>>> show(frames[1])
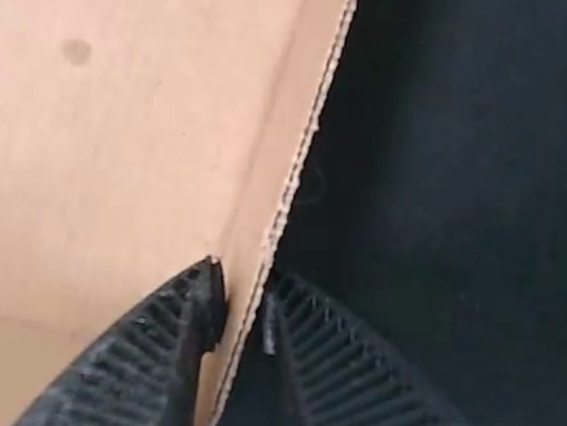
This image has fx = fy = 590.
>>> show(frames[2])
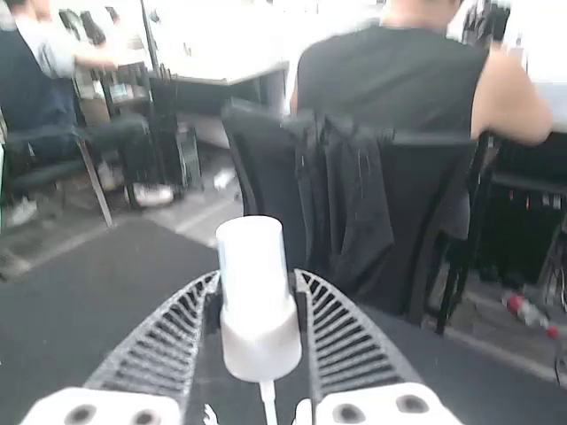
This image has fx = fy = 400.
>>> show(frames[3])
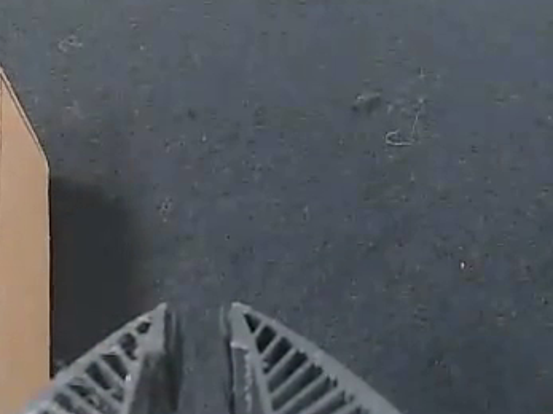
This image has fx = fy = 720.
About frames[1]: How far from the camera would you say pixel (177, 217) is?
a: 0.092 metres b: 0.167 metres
b
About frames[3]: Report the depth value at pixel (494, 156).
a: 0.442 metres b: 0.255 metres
b
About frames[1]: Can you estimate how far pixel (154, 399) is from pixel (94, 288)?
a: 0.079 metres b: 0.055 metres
a
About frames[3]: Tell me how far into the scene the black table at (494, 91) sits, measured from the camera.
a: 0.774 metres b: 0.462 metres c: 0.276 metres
c
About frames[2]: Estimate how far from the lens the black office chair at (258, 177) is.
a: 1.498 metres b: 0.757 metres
b
